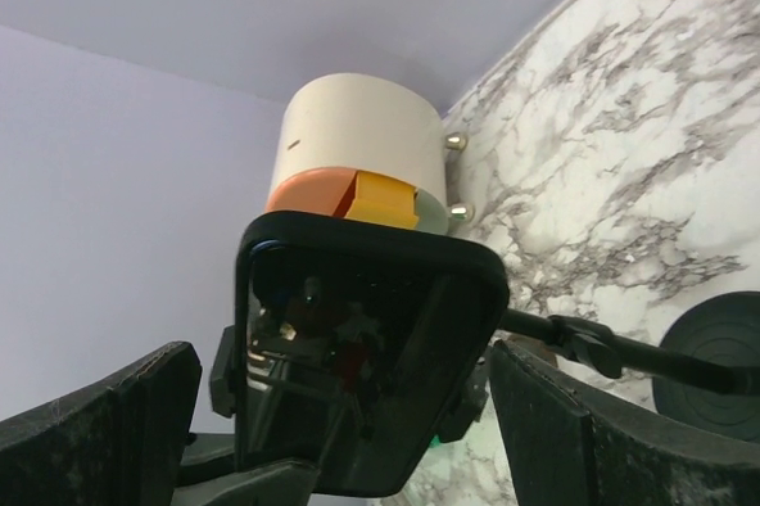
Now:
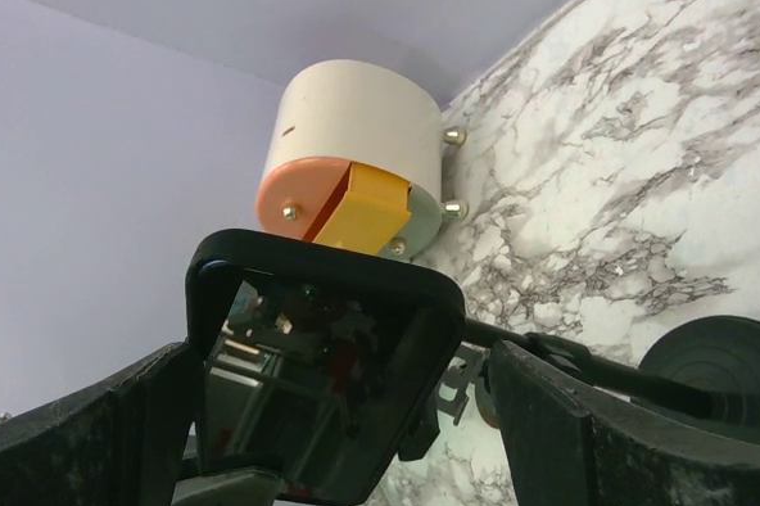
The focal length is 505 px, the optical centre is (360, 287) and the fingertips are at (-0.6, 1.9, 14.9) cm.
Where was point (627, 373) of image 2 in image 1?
[649, 351]
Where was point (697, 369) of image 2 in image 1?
[717, 346]
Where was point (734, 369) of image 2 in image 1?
[754, 342]
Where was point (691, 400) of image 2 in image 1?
[712, 376]
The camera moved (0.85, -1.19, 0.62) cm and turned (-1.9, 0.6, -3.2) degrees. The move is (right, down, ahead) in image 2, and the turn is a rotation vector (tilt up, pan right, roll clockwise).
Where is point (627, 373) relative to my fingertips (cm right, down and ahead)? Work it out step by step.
Match in image 1: (649, 351)
Lens distortion: small
Corrected for the turn = (649, 351) rotated by (1.9, -0.6, 3.2) degrees = (637, 349)
Shift in y = 349 - 373 = -24 px
Pixels from centre = 349 - 287 = 62 px
Depth = (focal length * move down - pixels from centre * move ahead) / shift = (505 * (-1.19) - 62 * 0.62) / (-24) = (-600.95 - 38.44) / (-24) = -639.39 / (-24) = 26.6 cm
Right of the camera: about 14.2 cm
Down from the camera: about 4.6 cm
Offset = (right, down, depth) - fingertips = (14.2, 4.6, 26.6) - (-0.6, 1.9, 14.9) = (14.8, 2.7, 11.7) cm
Between the fingers? no
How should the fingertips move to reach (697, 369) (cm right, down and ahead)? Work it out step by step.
Match in image 1: (717, 346)
Lens distortion: small
Corrected for the turn = (717, 346) rotated by (1.9, -0.6, 3.2) degrees = (704, 348)
Shift in y = 348 - 369 = -21 px
Pixels from centre = 348 - 287 = 61 px
Depth = (focal length * move down - pixels from centre * move ahead) / shift = (505 * (-1.19) - 61 * 0.62) / (-21) = (-600.95 - 37.82) / (-21) = -638.77 / (-21) = 30.4 cm
Right of the camera: about 20.6 cm
Down from the camera: about 5.0 cm
Offset = (right, down, depth) - fingertips = (20.6, 5.0, 30.4) - (-0.6, 1.9, 14.9) = (21.2, 3.1, 15.5) cm
Between the fingers? no
